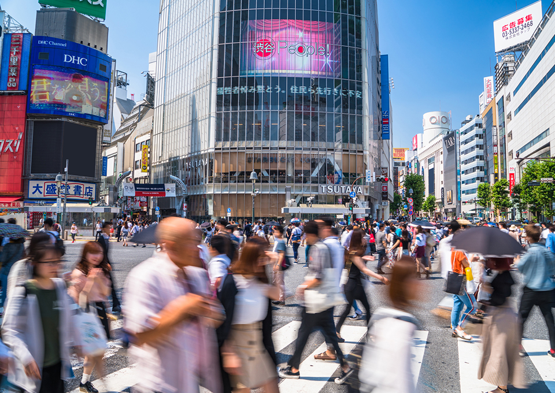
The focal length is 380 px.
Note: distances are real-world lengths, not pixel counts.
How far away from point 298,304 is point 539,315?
17.3 feet

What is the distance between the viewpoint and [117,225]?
39406 mm

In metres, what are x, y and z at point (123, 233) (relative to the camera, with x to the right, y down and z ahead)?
(-14.18, 3.43, 35.25)

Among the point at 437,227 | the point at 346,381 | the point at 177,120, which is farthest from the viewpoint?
the point at 177,120

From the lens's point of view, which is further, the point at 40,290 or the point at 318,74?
the point at 318,74

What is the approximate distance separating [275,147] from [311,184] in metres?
6.35

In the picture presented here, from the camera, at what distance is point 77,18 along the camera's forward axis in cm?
5753

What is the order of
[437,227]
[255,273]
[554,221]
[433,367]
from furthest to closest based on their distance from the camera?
[554,221] → [437,227] → [433,367] → [255,273]

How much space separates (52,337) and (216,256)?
2279mm

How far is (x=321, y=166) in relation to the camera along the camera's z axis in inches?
1852

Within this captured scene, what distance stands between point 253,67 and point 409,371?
4825cm

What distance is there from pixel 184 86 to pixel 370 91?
86.6ft

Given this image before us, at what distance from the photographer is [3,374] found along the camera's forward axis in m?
2.72

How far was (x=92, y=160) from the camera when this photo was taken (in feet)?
179

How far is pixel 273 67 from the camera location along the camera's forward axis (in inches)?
1852

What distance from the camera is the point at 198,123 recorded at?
5169 cm

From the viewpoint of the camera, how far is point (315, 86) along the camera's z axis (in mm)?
46969

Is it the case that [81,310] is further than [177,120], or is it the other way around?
[177,120]

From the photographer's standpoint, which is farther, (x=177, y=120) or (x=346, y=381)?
(x=177, y=120)

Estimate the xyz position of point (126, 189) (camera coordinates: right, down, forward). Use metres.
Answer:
(-19.47, -0.86, 49.34)

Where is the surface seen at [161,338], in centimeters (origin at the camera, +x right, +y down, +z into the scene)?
(-68, 82, 222)

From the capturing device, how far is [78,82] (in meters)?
52.4

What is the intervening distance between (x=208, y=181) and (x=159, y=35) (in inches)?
1226
